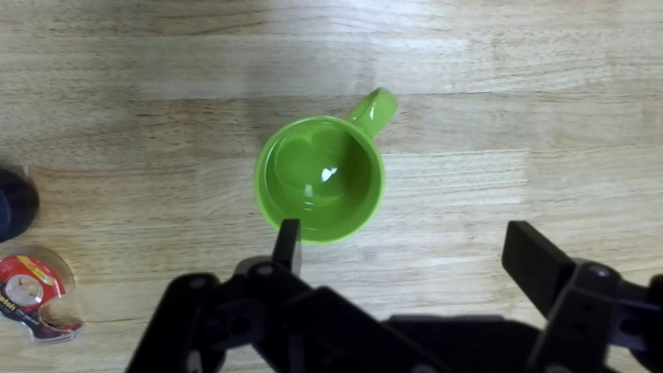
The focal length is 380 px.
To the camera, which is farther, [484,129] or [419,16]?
[484,129]

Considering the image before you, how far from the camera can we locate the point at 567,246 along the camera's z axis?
371 millimetres

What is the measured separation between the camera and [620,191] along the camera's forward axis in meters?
0.36

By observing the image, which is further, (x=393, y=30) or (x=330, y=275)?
(x=330, y=275)

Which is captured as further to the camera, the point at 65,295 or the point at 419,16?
the point at 65,295

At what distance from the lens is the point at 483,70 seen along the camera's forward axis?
1.085 feet

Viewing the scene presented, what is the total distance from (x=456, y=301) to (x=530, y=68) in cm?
22.7

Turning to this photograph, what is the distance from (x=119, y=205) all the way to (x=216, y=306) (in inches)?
10.93

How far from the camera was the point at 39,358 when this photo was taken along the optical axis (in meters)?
0.36

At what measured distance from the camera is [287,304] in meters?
0.10

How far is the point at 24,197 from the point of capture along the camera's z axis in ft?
1.03

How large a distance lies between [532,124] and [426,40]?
123 mm

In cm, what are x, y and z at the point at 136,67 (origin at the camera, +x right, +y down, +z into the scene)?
(-16.2, -10.0, 31.2)

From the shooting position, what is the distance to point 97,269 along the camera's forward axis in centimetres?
34.5

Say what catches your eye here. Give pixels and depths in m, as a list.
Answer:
- mug [321, 175]: 0.333 m

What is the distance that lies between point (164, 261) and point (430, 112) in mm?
275

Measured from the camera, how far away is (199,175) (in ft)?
1.09

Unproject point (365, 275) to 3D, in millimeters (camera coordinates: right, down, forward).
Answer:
(30, 83, 363)
